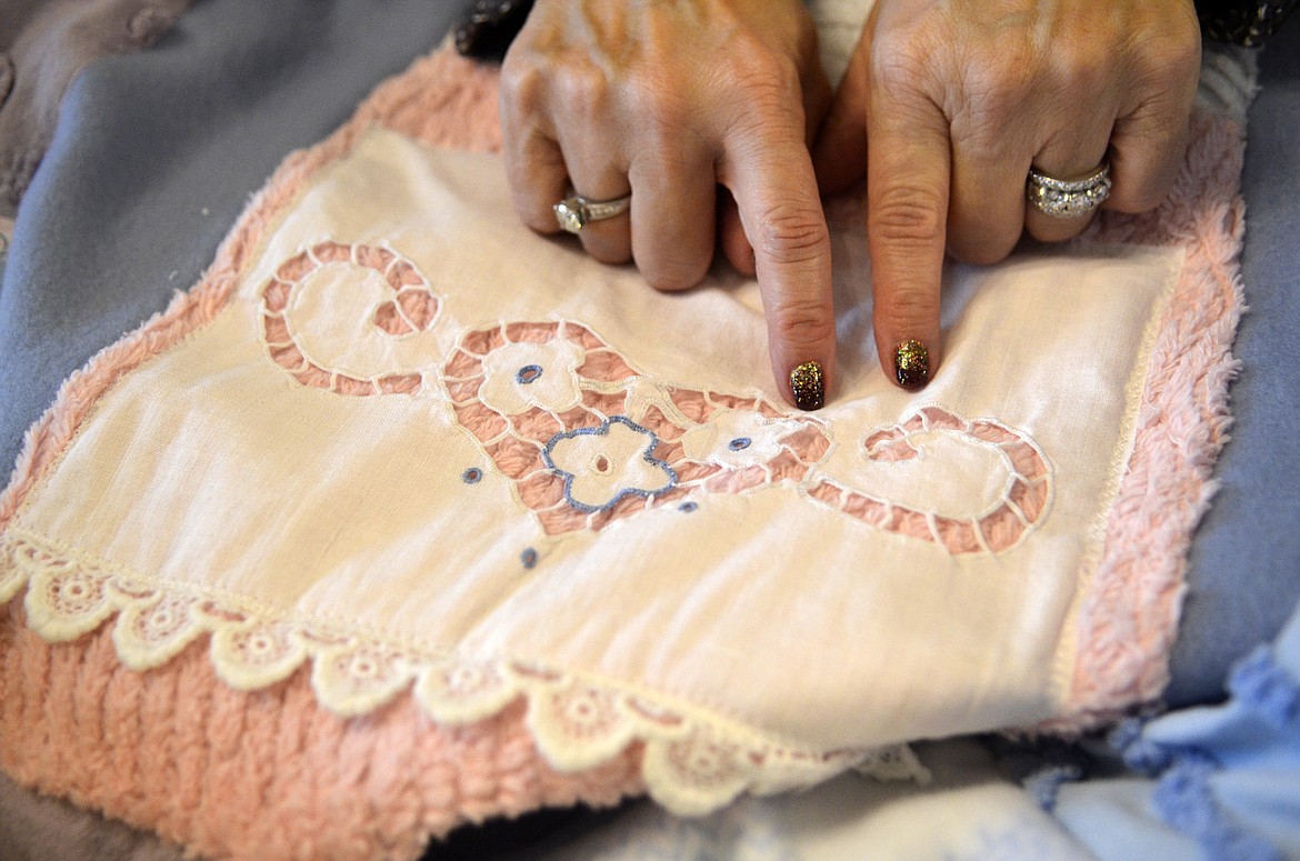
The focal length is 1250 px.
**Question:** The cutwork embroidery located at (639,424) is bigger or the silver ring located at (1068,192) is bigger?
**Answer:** cutwork embroidery

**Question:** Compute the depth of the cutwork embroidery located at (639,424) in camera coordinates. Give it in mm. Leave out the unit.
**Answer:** 276

